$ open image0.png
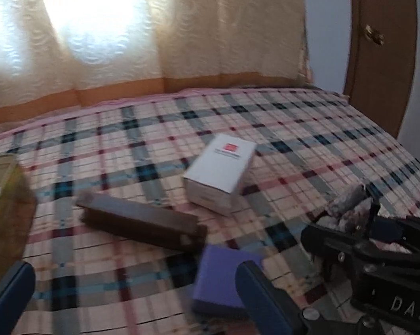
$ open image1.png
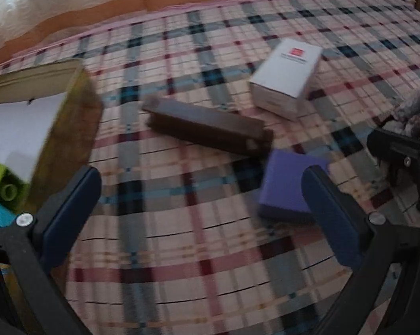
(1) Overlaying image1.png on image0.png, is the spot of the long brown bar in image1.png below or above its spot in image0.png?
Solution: above
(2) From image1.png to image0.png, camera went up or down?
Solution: up
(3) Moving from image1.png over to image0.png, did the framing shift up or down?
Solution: up
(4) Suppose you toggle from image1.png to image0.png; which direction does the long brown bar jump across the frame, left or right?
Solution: left
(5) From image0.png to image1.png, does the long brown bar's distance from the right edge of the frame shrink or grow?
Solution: shrink
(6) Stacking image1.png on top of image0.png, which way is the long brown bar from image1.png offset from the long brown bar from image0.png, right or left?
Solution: right
